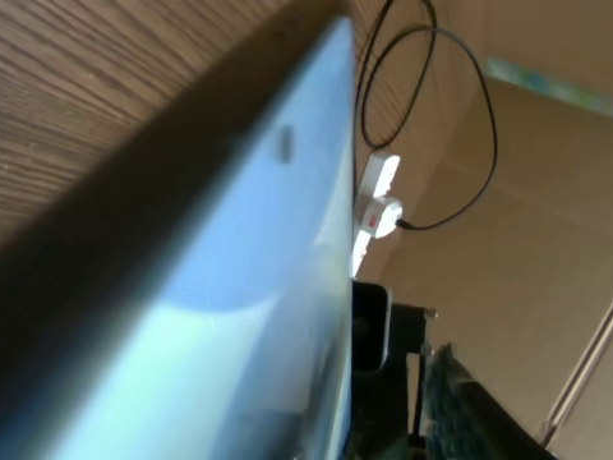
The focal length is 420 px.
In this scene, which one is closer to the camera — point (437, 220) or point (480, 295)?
point (480, 295)

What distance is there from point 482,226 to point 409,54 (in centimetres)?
50.0

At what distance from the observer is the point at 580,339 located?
0.77 metres

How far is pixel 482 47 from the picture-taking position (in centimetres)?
76.7

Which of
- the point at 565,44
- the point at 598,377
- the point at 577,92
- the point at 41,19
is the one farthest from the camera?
the point at 577,92

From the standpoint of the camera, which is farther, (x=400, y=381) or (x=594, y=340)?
(x=594, y=340)

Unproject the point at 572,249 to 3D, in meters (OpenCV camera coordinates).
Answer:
(0.538, 0.040, 0.797)

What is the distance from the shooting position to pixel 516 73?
0.85 m

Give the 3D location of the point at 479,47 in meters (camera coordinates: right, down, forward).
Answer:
(0.327, -0.344, 0.758)

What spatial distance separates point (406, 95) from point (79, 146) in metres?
0.45

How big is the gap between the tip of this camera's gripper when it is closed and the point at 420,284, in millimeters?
870

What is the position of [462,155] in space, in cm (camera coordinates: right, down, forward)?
(35.3, -16.9, 91.2)

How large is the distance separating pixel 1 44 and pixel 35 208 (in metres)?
0.08

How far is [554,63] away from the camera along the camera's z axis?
2.457 feet

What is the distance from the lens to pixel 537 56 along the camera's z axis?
75.8cm

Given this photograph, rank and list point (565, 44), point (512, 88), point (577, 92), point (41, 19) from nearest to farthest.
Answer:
point (41, 19), point (565, 44), point (577, 92), point (512, 88)

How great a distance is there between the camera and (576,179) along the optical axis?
31.85 inches

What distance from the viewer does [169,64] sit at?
0.767ft

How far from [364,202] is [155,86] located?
0.37 meters

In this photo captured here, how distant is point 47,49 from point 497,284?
0.86 m

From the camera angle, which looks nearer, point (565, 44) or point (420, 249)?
point (565, 44)

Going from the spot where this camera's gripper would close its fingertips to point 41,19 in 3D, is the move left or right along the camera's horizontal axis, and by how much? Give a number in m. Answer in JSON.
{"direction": "left", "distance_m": 0.113}

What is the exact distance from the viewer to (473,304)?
2.848 ft

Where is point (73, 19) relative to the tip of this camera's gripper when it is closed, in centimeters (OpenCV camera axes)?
(-10.6, -12.5, 9.0)

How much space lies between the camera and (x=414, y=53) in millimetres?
509

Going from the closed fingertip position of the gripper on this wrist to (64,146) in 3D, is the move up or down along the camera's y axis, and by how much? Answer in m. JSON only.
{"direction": "up", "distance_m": 0.074}

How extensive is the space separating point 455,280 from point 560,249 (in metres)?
0.22
